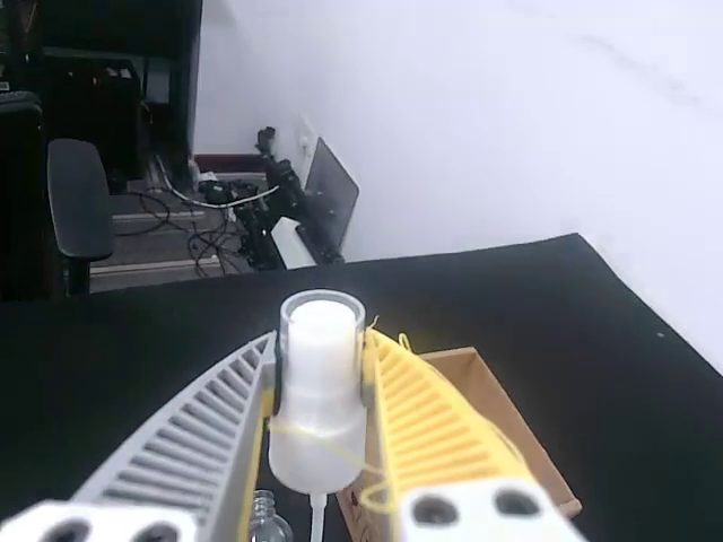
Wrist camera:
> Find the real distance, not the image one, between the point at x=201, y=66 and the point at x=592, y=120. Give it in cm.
Approx. 143.3 cm.
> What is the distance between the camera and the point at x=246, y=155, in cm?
Approx. 200.2 cm.
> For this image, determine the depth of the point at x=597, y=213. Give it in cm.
Approx. 76.3 cm.
